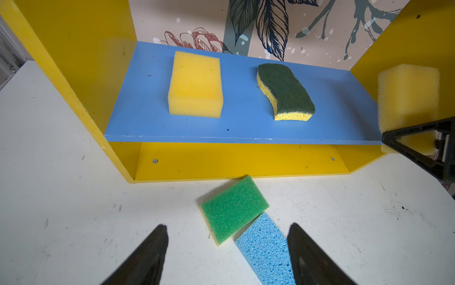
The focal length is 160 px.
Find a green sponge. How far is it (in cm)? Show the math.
Location: (234, 209)
Edges: (208, 225), (260, 191)
Size in the image = sqrt((260 - 208)^2 + (225 - 191)^2) = 62 px
Actual size ≈ 11.5 cm
Depth = focal length * actual size / size in the image = 160 * 11.5 / 62 = 29.7 cm
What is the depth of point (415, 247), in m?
0.339
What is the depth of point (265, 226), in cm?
29.0
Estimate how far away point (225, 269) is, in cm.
25.7
